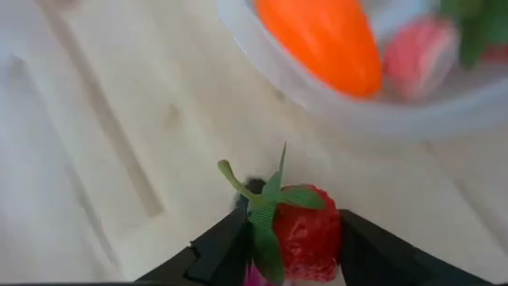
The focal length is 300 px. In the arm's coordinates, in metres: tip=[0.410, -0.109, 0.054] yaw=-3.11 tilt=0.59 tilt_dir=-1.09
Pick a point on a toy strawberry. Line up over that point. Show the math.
Toy strawberry: at (307, 235)
Where the gripper would land: (292, 221)
Error right in the picture ~ 0.007 m
Error up in the picture ~ -0.004 m
Picture right, in the arm's axes = (cos(yaw), sin(yaw)) = (cos(-3.11), sin(-3.11)) = (-1.000, -0.032)
Picture up, in the arm's axes = (-sin(yaw), cos(yaw)) = (0.032, -1.000)
Move = error right * picture right + error up * picture up = 0.007 * (-1.000, -0.032) + (-0.004) * (0.032, -1.000) = (-0.007, 0.004) m
Goal = tip + move = (0.410, -0.109) + (-0.007, 0.004) = (0.403, -0.105) m
Distance to move = sqrt((-0.007)**2 + 0.004**2) = 0.008 m
Already lined up (within 0.02 m)? 0.008 < 0.02, so yes
